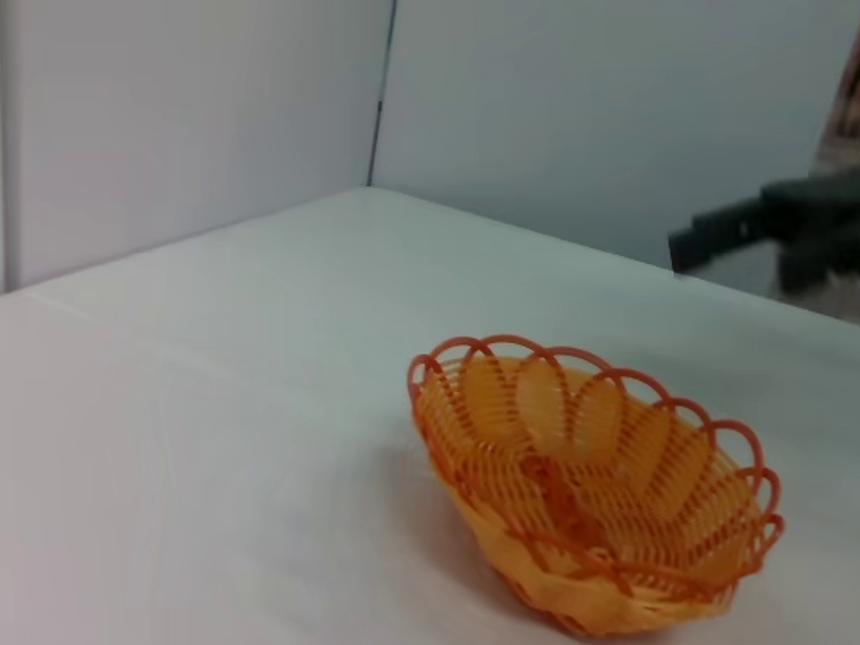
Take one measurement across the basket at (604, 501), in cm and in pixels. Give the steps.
Real size: about 13.9 cm
Edge pixels: (411, 403), (749, 574)
Apparent size = sqrt((749 - 411)^2 + (574 - 403)^2) = 379 px
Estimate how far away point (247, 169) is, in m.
0.654
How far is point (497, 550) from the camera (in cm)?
32.8
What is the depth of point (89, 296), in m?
0.505
